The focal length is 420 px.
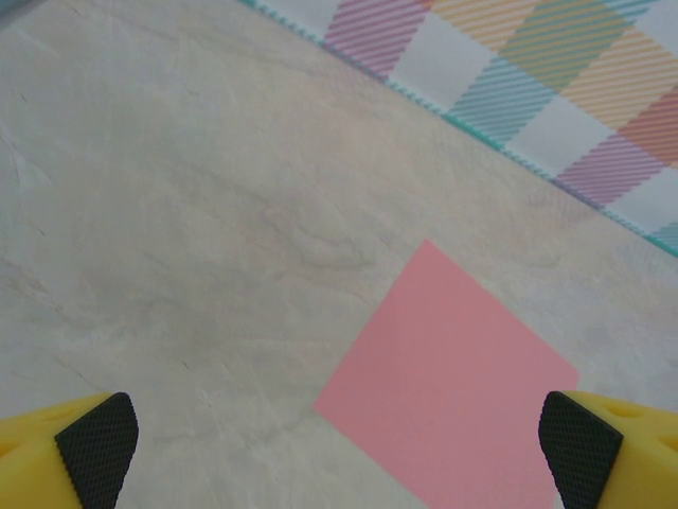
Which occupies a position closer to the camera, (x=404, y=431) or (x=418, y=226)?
(x=404, y=431)

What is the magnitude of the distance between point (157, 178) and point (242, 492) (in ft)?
0.698

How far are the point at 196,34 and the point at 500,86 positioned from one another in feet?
1.079

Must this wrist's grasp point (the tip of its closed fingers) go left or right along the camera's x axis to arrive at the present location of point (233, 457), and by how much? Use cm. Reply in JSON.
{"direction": "left", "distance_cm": 5.7}

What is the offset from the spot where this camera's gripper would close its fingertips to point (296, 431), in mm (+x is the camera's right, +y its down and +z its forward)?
(-23, 72, 162)

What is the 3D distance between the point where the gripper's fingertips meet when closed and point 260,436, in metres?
0.174

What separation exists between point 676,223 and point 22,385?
722mm

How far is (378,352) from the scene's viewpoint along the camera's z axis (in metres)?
0.304

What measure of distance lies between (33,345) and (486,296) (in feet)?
1.112

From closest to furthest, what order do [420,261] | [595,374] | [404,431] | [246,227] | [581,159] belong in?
[404,431] → [246,227] → [420,261] → [595,374] → [581,159]

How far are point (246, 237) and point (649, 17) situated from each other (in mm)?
427

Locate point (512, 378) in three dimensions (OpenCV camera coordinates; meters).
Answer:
(0.149, 0.102, 0.344)

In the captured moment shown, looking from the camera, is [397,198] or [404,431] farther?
[397,198]

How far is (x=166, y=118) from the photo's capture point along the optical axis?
32.6 cm

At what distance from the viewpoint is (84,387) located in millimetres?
220

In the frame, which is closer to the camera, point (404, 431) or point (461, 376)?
point (404, 431)

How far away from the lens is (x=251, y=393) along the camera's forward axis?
0.254 metres

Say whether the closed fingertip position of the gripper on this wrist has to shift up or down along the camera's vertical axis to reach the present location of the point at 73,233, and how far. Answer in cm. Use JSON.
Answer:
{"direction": "up", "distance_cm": 4.9}

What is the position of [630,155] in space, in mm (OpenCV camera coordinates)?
(360, -122, 498)

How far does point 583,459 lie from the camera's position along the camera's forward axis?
7.9 cm

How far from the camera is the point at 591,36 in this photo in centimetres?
41.0

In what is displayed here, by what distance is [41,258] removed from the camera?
24.2cm

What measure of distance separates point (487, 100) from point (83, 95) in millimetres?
414

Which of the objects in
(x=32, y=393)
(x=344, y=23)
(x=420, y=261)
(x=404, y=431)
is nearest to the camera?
(x=32, y=393)

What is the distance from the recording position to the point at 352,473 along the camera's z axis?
25.6cm

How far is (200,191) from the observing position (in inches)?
12.09

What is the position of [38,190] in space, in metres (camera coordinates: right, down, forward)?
(-0.186, -0.041, 0.259)
